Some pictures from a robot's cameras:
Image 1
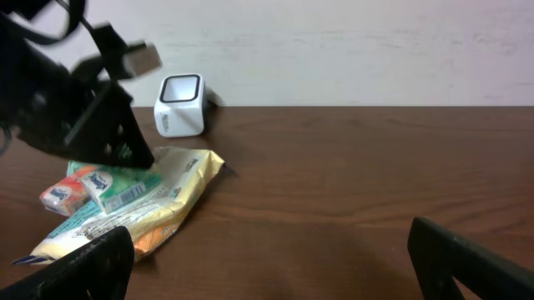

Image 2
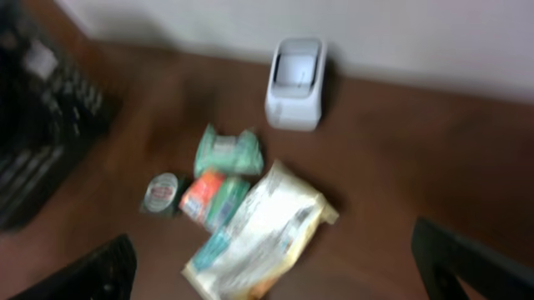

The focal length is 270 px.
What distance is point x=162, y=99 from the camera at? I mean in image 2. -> About 24 inches.
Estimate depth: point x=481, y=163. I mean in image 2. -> About 15 inches.
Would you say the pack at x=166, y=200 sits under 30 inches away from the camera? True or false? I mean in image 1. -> True.
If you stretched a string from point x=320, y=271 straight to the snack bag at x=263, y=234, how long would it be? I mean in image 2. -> About 4 inches.
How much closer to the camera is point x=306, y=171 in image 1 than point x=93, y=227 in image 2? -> 3 inches.
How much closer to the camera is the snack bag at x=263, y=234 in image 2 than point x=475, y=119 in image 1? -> 5 inches.
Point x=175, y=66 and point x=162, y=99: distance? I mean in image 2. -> About 4 inches.
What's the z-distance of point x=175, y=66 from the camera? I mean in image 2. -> About 26 inches.
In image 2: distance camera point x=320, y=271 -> About 14 inches.
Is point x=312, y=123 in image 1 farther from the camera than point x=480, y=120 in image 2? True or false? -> True.
